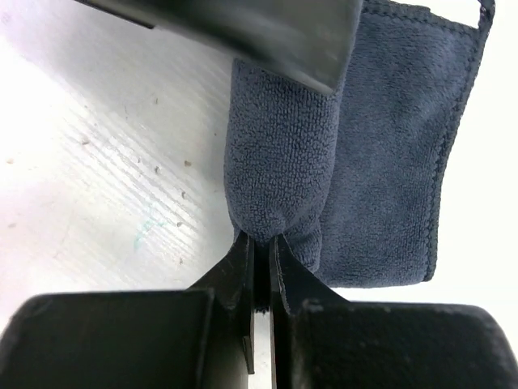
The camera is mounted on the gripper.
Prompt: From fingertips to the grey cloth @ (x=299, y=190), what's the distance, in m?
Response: 0.033m

